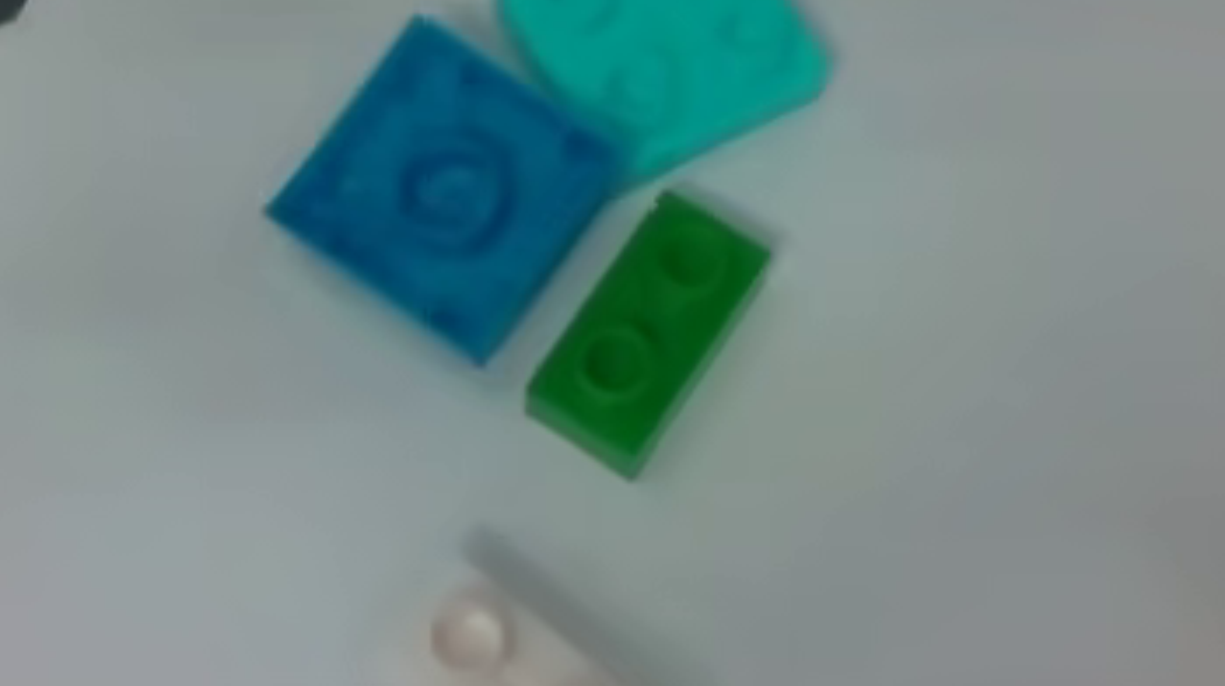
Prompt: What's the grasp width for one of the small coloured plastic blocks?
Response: 32 mm or so.

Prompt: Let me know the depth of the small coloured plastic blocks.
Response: It's about 251 mm away.

